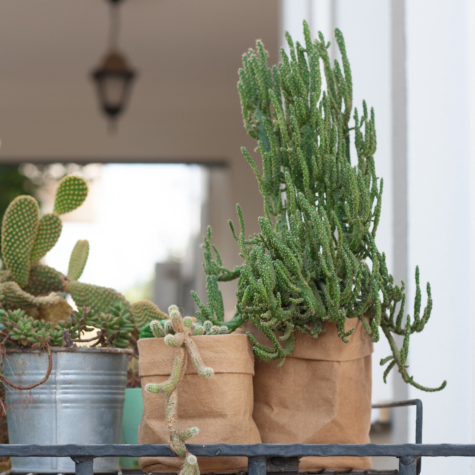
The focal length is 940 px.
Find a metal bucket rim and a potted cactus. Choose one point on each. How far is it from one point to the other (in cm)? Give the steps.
Metal bucket rim: at (72, 350), depth ~ 109.5 cm
Potted cactus: at (312, 254), depth ~ 106.4 cm
Gap across the image ~ 29.7 cm
Depth gap = 109.5 - 106.4 = 3.1 cm
Total distance = sqrt(gap across the image**2 + depth gap**2) = sqrt(29.7**2 + 3.1**2) = 29.9 cm
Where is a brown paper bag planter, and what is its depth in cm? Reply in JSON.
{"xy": [316, 393], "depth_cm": 105.3}
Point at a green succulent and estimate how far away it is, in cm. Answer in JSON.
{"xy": [104, 324], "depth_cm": 113.6}
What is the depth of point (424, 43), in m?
1.414
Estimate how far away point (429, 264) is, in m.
1.376
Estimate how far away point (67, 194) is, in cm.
126.2
